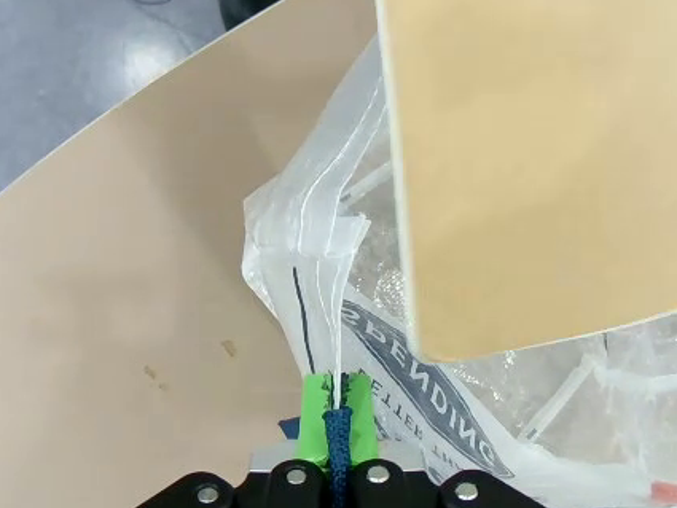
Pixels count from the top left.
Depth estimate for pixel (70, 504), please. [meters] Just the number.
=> 0.370
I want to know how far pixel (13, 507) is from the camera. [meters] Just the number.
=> 0.362
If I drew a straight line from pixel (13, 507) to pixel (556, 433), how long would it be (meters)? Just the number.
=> 0.411
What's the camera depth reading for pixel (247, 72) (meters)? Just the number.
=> 0.407
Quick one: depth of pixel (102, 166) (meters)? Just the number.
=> 0.387
